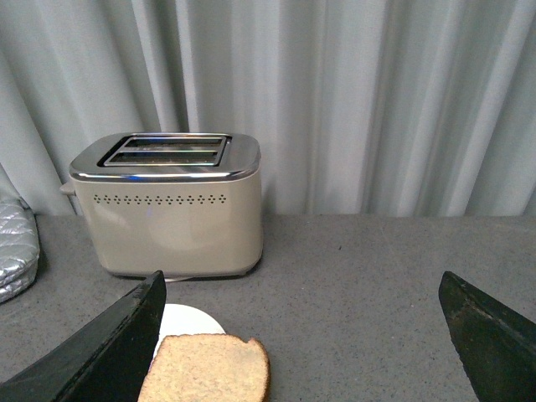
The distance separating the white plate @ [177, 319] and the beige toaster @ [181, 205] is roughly 5.9 inches.
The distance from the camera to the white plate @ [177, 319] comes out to 17.1 inches.
